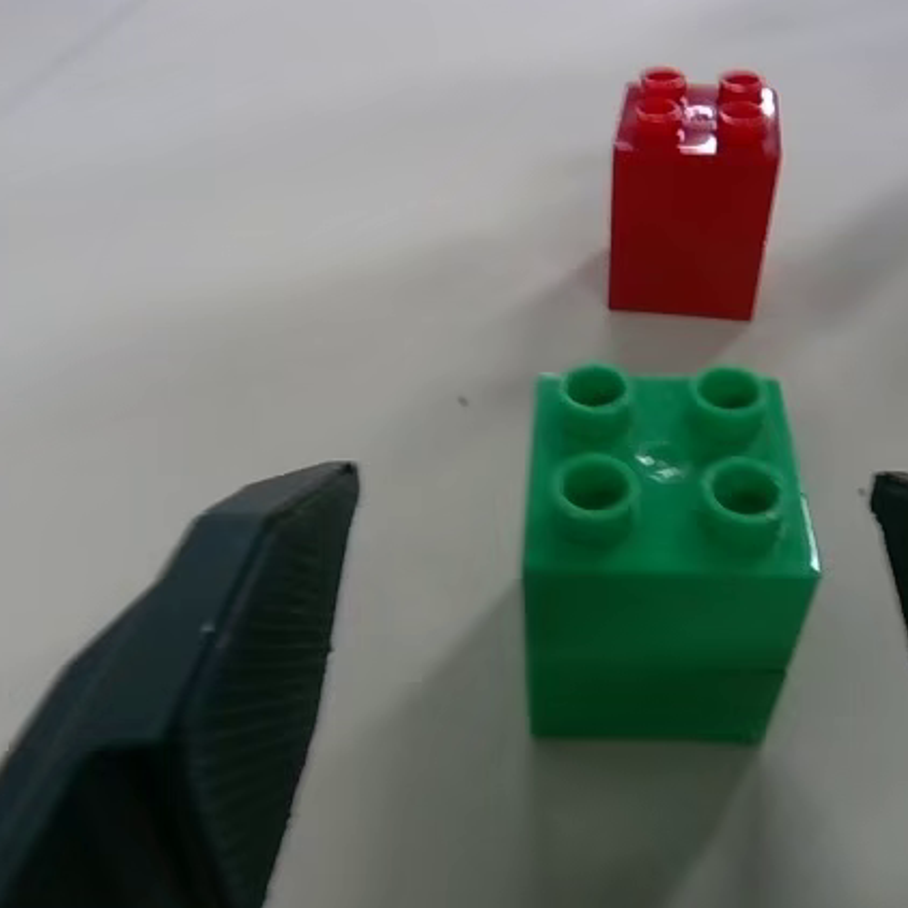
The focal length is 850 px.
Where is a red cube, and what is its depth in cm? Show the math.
Location: (696, 151)
Opposite edges: (688, 314), (700, 84)
Size in pixels = √((700 - 688)² + (314 - 84)²) = 230 px
Actual size ≈ 4.8 cm
Distance from the camera = focal length × actual size / size in pixels = 850 × 4.8 / 230 = 17.7 cm
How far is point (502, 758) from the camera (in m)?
0.11
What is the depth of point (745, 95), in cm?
17.0
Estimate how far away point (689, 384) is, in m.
0.10
